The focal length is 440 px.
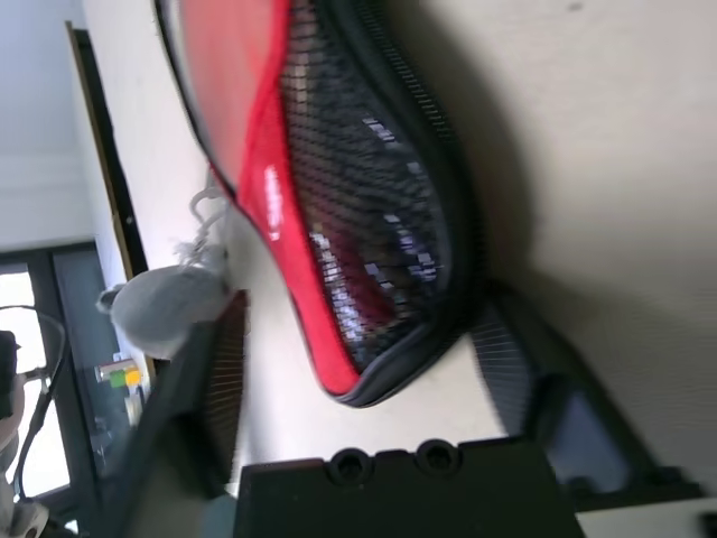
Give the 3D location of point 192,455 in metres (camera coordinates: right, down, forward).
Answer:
(-0.032, 0.038, 0.088)

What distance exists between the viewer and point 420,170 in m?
0.119

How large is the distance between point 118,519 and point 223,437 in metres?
0.031

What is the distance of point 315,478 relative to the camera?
62mm

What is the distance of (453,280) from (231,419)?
0.066 metres

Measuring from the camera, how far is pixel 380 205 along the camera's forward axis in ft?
0.441

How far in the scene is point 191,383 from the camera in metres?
0.089

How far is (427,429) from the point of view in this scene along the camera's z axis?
0.170 meters

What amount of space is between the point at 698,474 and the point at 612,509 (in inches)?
2.09

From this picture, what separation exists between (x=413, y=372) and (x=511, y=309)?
5.1cm

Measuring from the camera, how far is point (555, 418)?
0.290 ft

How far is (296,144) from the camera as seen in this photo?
6.33 inches

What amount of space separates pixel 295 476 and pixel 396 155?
3.54 inches

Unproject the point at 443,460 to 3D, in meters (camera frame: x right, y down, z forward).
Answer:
(0.014, 0.029, 0.066)

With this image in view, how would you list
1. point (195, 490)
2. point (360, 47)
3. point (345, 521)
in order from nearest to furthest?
point (345, 521) → point (195, 490) → point (360, 47)

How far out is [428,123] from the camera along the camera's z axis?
11.8cm

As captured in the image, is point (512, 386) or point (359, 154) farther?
point (359, 154)

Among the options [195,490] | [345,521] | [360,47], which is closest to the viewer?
[345,521]

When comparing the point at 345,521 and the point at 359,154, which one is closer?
the point at 345,521

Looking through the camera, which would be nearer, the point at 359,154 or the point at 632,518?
the point at 632,518

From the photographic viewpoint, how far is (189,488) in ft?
0.284

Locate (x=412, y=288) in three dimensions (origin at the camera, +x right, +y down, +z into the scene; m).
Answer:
(0.018, 0.006, 0.131)
